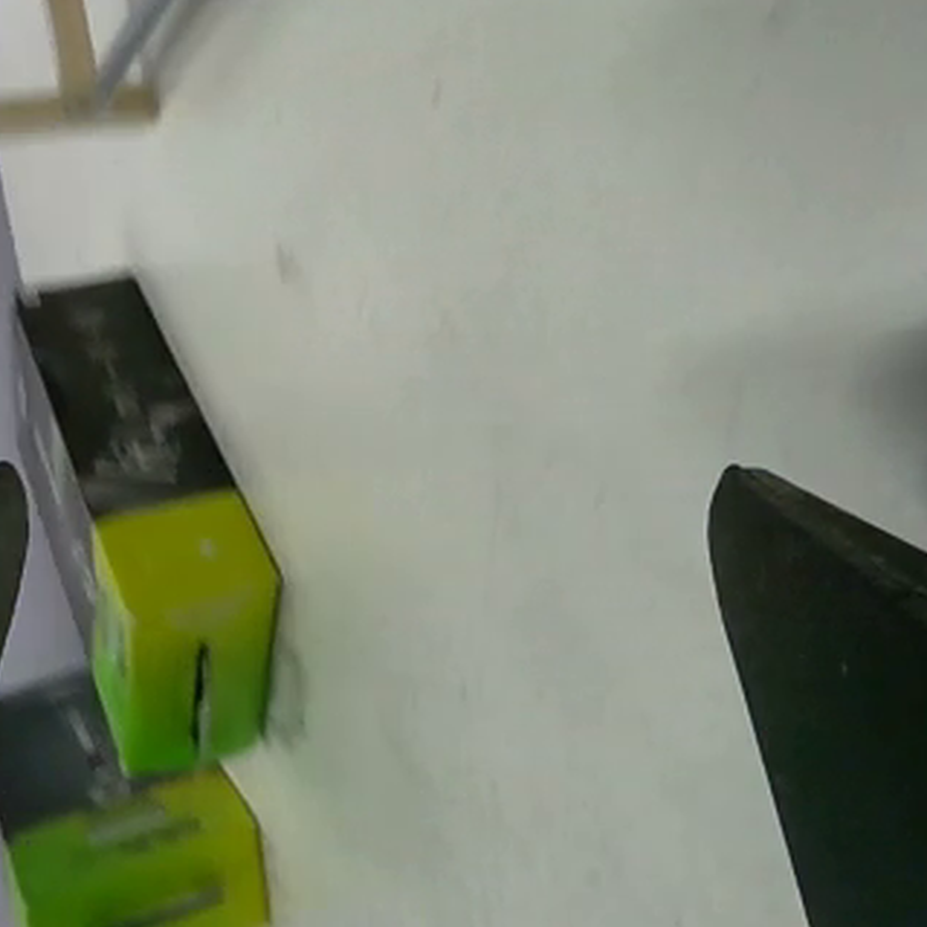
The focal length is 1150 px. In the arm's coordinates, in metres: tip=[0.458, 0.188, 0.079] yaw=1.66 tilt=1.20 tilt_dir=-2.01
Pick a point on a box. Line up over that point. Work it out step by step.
Box: at (137, 873)
Where the gripper would land: (759, 381)
Gap right in the picture ≈ -0.226 m
Gap up in the picture ≈ -0.298 m
Picture right, in the arm's axes = (cos(yaw), sin(yaw)) = (cos(1.66), sin(1.66)) = (-0.089, 0.996)
Picture up, in the arm's axes = (-sin(yaw), cos(yaw)) = (-0.996, -0.089)
Move = gap right × picture right + gap up × picture up = -0.226 × (-0.089, 0.996) + (-0.298) × (-0.996, -0.089) = (0.317, -0.199) m
Goal = tip + move = (0.458, 0.188) + (0.317, -0.199) = (0.775, -0.011) m
Distance to move = √(0.317² + (-0.199)²) = 0.374 m
Lined up before moving (within 0.02 m)? 0.374 ≥ 0.02, so no
